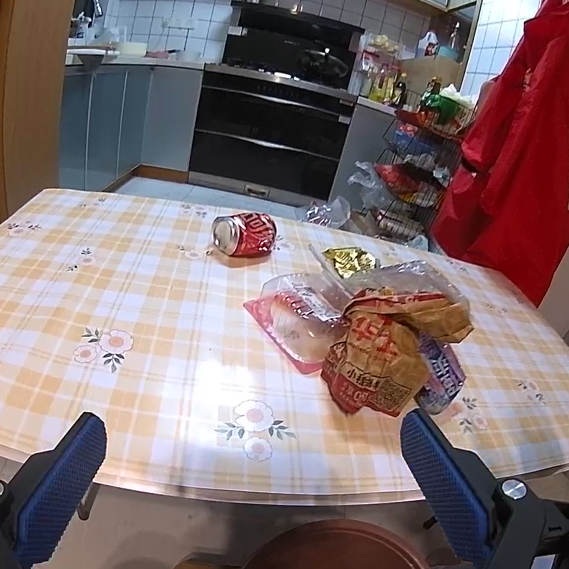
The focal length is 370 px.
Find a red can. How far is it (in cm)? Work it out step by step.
Position in the image: (245, 234)
Opposite edges: (212, 235), (276, 235)
Size in the image = 276 - 212 = 64 px
Actual size ≈ 10.7 cm
Distance = focal length * actual size / size in the image = 370 * 10.7 / 64 = 61.9 cm
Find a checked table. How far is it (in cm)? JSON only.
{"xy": [75, 329], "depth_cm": 38.8}
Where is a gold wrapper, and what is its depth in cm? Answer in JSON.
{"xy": [348, 261], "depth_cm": 61.8}
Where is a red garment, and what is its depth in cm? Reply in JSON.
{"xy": [527, 139], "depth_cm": 63.4}
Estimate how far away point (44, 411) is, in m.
0.295
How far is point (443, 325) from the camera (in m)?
0.348
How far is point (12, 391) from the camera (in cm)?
30.0
